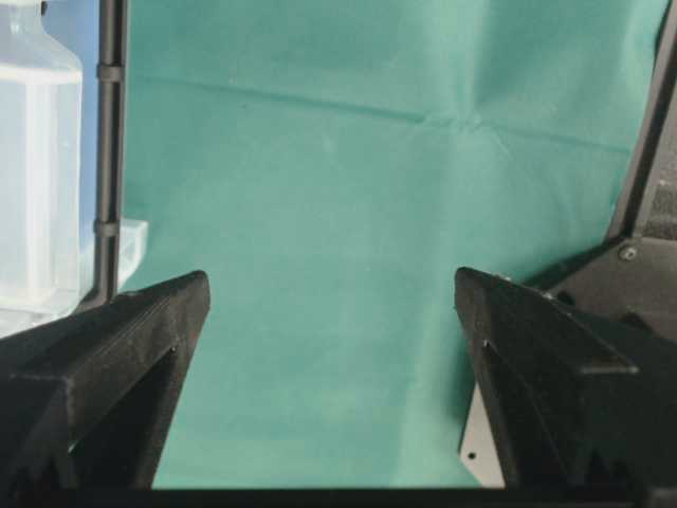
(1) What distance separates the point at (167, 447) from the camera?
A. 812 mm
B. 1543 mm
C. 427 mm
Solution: C
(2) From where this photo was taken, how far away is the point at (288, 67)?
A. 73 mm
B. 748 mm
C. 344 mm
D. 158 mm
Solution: C
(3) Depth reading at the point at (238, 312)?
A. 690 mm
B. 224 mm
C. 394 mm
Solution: C
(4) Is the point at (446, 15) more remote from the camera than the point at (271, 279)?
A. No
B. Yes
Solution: A
